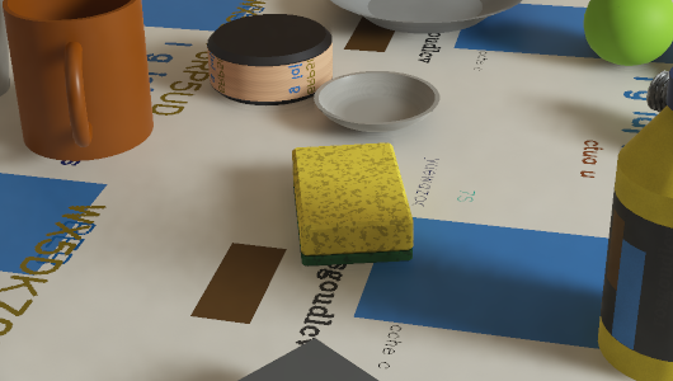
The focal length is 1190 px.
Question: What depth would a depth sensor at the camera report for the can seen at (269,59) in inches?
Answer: 30.3in.

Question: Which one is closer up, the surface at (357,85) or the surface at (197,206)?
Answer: The surface at (197,206).

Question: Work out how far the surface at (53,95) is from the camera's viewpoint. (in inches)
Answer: 27.7in.

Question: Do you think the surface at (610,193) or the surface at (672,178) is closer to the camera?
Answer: The surface at (672,178).

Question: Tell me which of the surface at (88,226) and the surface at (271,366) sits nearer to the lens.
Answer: The surface at (271,366).

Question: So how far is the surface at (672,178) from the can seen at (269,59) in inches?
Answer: 13.5in.

